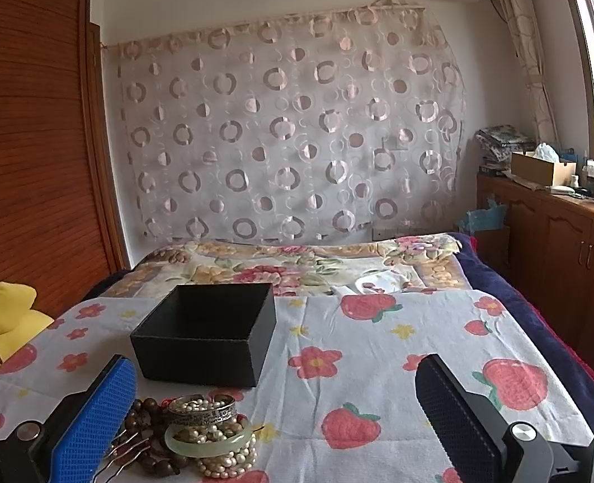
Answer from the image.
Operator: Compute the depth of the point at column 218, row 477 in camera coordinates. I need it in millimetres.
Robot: About 207 millimetres
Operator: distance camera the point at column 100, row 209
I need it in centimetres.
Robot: About 129 centimetres
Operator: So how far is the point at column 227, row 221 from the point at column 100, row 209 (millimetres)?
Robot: About 1046 millimetres
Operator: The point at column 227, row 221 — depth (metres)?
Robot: About 2.27 metres
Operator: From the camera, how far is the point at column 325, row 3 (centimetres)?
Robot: About 183 centimetres
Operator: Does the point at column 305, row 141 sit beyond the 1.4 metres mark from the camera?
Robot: Yes
